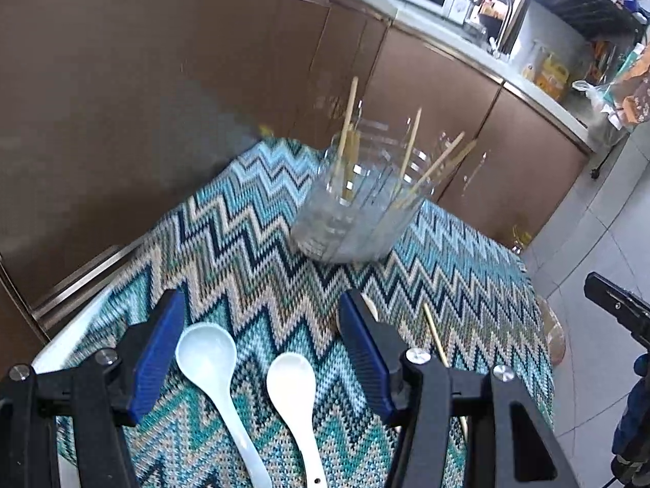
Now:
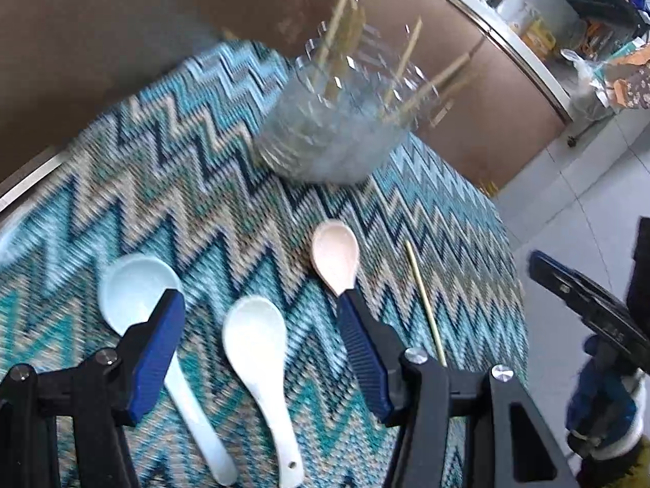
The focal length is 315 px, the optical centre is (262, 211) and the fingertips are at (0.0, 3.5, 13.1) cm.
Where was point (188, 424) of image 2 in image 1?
[237, 446]
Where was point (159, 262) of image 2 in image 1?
[218, 328]
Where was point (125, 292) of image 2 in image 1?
[191, 353]
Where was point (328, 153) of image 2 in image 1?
[348, 240]
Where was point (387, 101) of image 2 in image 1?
[395, 191]
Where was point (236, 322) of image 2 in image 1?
[275, 370]
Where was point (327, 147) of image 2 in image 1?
[347, 235]
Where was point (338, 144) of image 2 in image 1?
[356, 232]
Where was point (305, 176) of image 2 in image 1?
[334, 259]
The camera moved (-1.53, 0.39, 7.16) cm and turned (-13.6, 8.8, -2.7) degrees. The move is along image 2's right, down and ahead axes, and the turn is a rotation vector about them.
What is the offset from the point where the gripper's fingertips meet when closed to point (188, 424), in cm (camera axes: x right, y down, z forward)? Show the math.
Match in image 1: (237, 446)
Lens distortion: too large to triangulate
Estimated depth ≈ 14.2 cm
Right of the camera ≈ -4.1 cm
Down from the camera ≈ 11.8 cm
Offset = (right, down, depth) − fingertips = (-4.1, 11.8, 14.2) − (0.0, 3.5, 13.1) = (-4.1, 8.3, 1.1) cm
Between the fingers? no
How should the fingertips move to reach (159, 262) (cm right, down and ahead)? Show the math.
Match in image 1: (218, 328)
Lens distortion: too large to triangulate
Estimated depth ≈ 17.8 cm
Right of the camera ≈ -6.1 cm
Down from the camera ≈ 3.0 cm
Offset = (right, down, depth) − fingertips = (-6.1, 3.0, 17.8) − (0.0, 3.5, 13.1) = (-6.1, -0.5, 4.7) cm
Between the fingers? no
